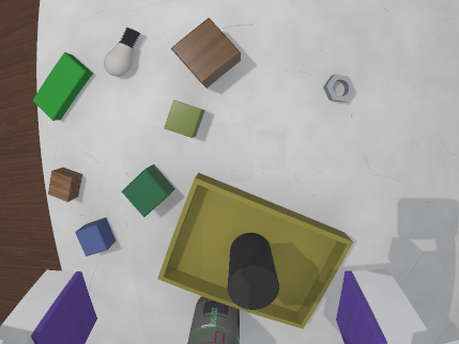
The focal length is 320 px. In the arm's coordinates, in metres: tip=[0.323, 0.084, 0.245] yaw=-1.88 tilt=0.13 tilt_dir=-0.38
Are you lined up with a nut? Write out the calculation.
Nut: pixel (346, 83)
Where the gripper would land: (230, 173)
Error right in the image ≈ 0.115 m
Error up in the image ≈ 0.091 m
Image right, in the arm's axes = (cos(yaw), sin(yaw)) = (cos(-1.88), sin(-1.88)) = (-0.304, -0.953)
Image up, in the arm's axes = (-sin(yaw), cos(yaw)) = (0.953, -0.304)
Move = error right * image right + error up * image up = 0.115 * (-0.304, -0.953) + 0.091 * (0.953, -0.304) = (0.052, -0.137) m
Target = tip + move = (0.323, 0.084) + (0.052, -0.137) = (0.375, -0.053) m
Length of the move = sqrt(0.052^2 + (-0.137)^2) = 0.147 m
Lined up (within 0.02 m)? 0.147 >= 0.02, so no
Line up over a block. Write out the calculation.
Block: pixel (148, 190)
Where the gripper would land: (230, 173)
Error right in the image ≈ -0.077 m
Error up in the image ≈ -0.009 m
Image right, in the arm's axes = (cos(yaw), sin(yaw)) = (cos(-1.88), sin(-1.88)) = (-0.304, -0.953)
Image up, in the arm's axes = (-sin(yaw), cos(yaw)) = (0.953, -0.304)
Move = error right * image right + error up * image up = -0.077 * (-0.304, -0.953) + (-0.009) * (0.953, -0.304) = (0.015, 0.076) m
Target = tip + move = (0.323, 0.084) + (0.015, 0.076) = (0.338, 0.160) m
Length of the move = sqrt(0.015^2 + 0.076^2) = 0.077 m
Lined up to begin with (within 0.02 m)? 0.077 >= 0.02, so no
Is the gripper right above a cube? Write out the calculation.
Cube: pixel (184, 119)
Where the gripper would land: (230, 173)
Error right in the image ≈ -0.041 m
Error up in the image ≈ 0.055 m
Image right, in the arm's axes = (cos(yaw), sin(yaw)) = (cos(-1.88), sin(-1.88)) = (-0.304, -0.953)
Image up, in the arm's axes = (-sin(yaw), cos(yaw)) = (0.953, -0.304)
Move = error right * image right + error up * image up = -0.041 * (-0.304, -0.953) + 0.055 * (0.953, -0.304) = (0.065, 0.022) m
Target = tip + move = (0.323, 0.084) + (0.065, 0.022) = (0.388, 0.106) m
Length of the move = sqrt(0.065^2 + 0.022^2) = 0.069 m
Lined up (within 0.02 m)? 0.069 >= 0.02, so no
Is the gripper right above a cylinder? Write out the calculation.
Cylinder: pixel (251, 272)
Where the gripper would land: (230, 173)
Error right in the image ≈ 0.018 m
Error up in the image ≈ -0.069 m
Image right, in the arm's axes = (cos(yaw), sin(yaw)) = (cos(-1.88), sin(-1.88)) = (-0.304, -0.953)
Image up, in the arm's axes = (-sin(yaw), cos(yaw)) = (0.953, -0.304)
Move = error right * image right + error up * image up = 0.018 * (-0.304, -0.953) + (-0.069) * (0.953, -0.304) = (-0.071, 0.004) m
Target = tip + move = (0.323, 0.084) + (-0.071, 0.004) = (0.252, 0.088) m
Length of the move = sqrt((-0.071)^2 + 0.004^2) = 0.071 m
Lined up (within 0.02 m)? 0.071 >= 0.02, so no
